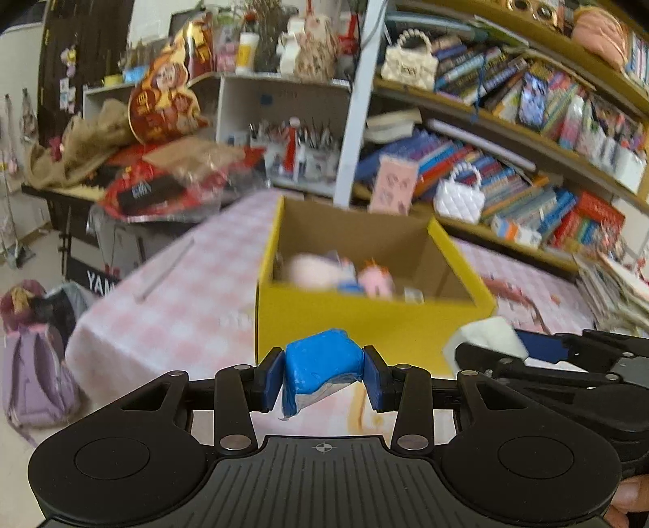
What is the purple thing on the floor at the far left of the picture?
A purple backpack
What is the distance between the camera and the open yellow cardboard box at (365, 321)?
28.0 cm
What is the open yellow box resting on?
The yellow box is on a table with a pink and white checked cover.
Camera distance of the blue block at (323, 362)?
13.3 cm
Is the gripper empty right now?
No, it is holding a small blue and white item.
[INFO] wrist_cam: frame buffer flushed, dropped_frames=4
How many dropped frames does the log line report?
The log line reports 4 dropped frames.
